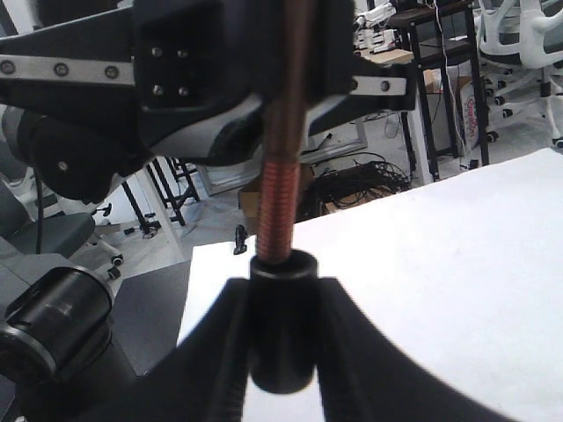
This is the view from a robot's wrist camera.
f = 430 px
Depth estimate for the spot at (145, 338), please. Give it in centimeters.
55.3 cm

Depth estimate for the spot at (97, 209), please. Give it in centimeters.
248.6 cm

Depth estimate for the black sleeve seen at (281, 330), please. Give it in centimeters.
9.9 cm

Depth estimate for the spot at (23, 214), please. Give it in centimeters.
217.5 cm

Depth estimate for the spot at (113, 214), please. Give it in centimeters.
267.2 cm

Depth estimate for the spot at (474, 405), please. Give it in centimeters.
6.4 cm

